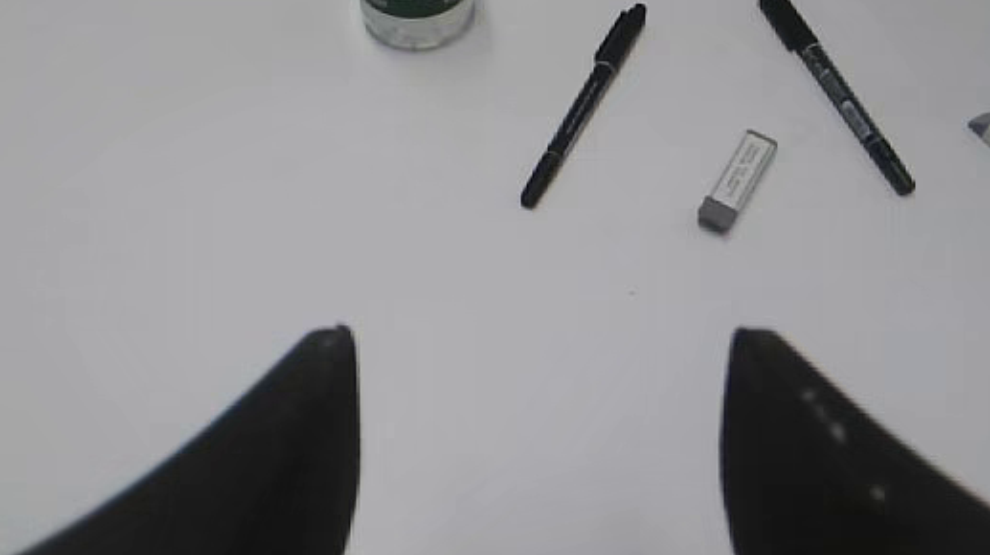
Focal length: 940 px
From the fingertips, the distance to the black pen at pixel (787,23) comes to 41.1 centimetres.
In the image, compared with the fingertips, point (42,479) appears lower.
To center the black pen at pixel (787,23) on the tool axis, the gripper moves 13.7 centimetres to the right and 4.6 centimetres down.
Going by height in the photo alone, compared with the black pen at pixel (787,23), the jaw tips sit lower.
